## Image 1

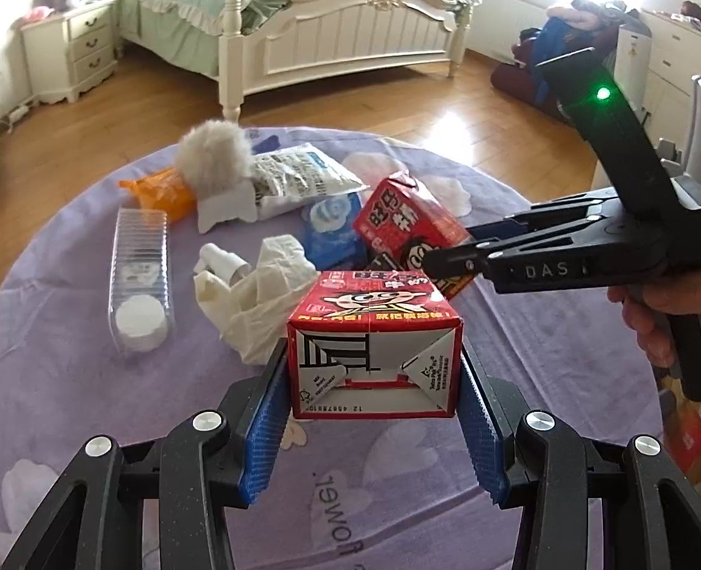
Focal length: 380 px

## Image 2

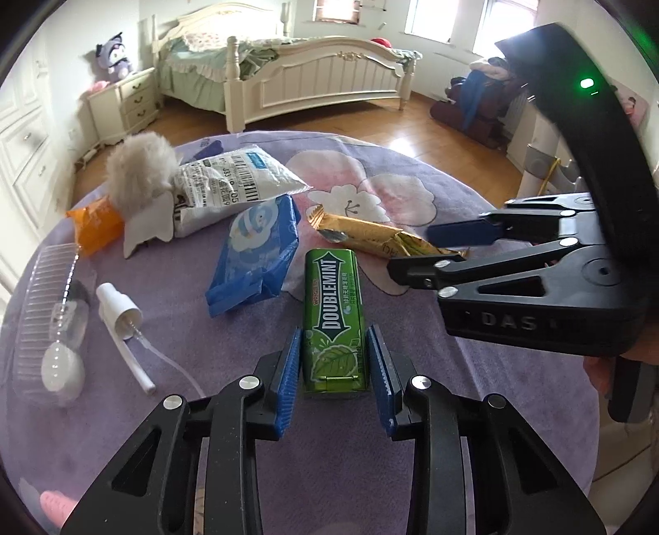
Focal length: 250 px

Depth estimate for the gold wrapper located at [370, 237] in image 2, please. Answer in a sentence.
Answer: The gold wrapper located at [370, 237] in image 2 lies at roughly 16.2 cm from the camera.
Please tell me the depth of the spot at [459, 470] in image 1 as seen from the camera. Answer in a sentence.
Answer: The spot at [459, 470] in image 1 sits 19.3 cm from the camera.
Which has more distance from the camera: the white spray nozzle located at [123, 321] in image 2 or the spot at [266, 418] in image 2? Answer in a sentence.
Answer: Of the spot at [266, 418] in image 2 and the white spray nozzle located at [123, 321] in image 2, the one with the larger depth is the white spray nozzle located at [123, 321] in image 2.
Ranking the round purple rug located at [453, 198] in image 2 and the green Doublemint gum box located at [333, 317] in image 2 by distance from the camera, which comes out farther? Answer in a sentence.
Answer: Looking at the round purple rug located at [453, 198] in image 2 and the green Doublemint gum box located at [333, 317] in image 2, the one further back is the round purple rug.
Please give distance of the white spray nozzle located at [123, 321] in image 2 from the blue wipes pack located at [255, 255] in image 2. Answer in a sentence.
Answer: distance from the white spray nozzle located at [123, 321] in image 2 to the blue wipes pack located at [255, 255] in image 2 is roughly 8.8 cm
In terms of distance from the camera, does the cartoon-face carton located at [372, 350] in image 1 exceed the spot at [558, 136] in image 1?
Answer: no
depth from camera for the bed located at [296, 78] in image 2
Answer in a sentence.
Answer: The camera's distance to the bed located at [296, 78] in image 2 comes out to 119.3 cm.
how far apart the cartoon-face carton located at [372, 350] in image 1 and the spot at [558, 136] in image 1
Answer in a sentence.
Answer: A string stretched from the cartoon-face carton located at [372, 350] in image 1 to the spot at [558, 136] in image 1 would measure 245.6 cm.
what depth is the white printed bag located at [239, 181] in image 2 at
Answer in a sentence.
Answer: Seen from the camera, the white printed bag located at [239, 181] in image 2 lies at a depth of 16.8 cm.
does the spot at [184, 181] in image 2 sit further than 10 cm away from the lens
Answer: yes
